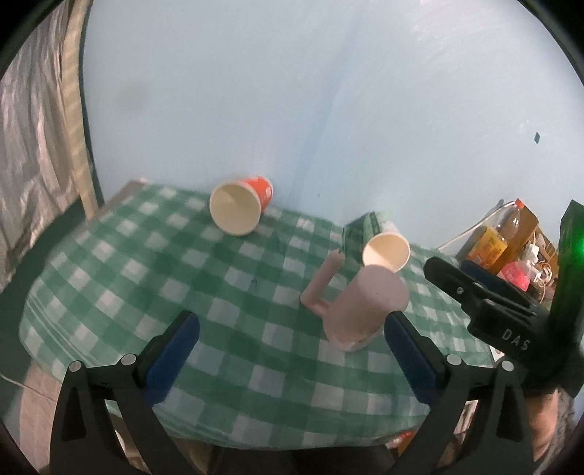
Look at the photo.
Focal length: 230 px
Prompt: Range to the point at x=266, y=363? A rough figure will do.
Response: 0.22 meters

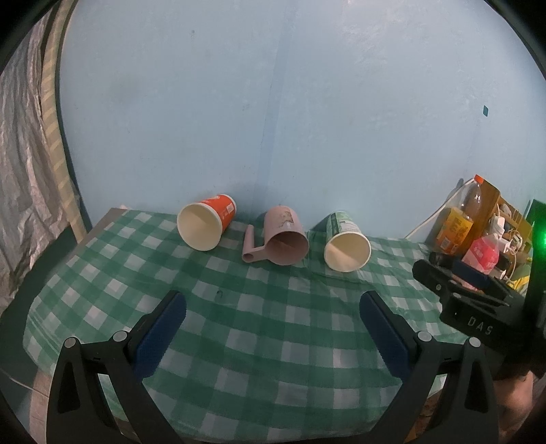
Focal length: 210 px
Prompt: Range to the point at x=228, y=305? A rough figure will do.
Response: 0.28 meters

